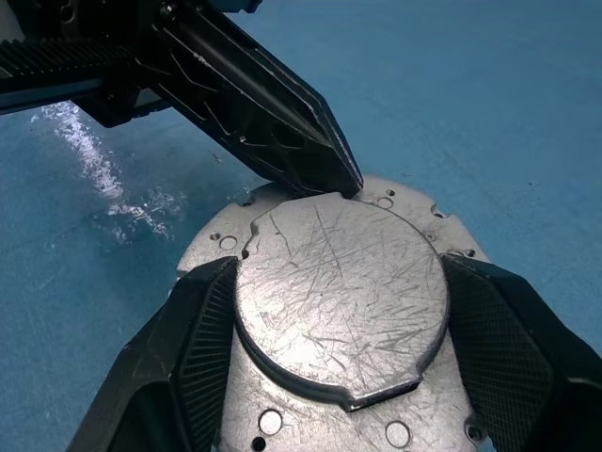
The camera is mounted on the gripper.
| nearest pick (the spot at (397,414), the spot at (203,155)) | The spot at (397,414) |
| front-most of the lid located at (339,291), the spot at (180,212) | The lid located at (339,291) |
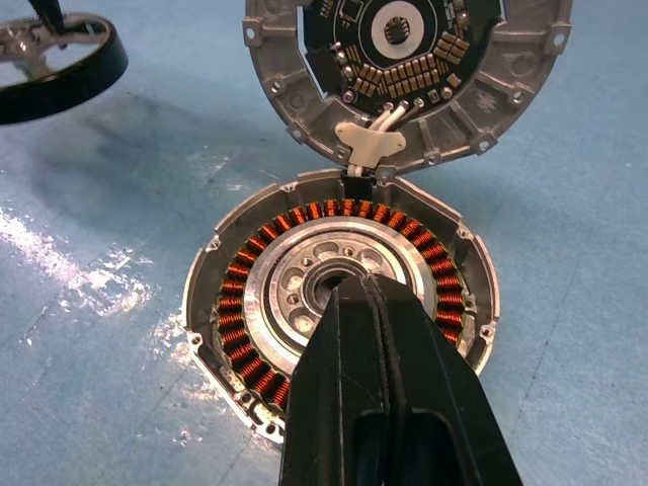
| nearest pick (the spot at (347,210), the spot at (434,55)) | The spot at (434,55) |
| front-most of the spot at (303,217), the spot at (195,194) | The spot at (303,217) |
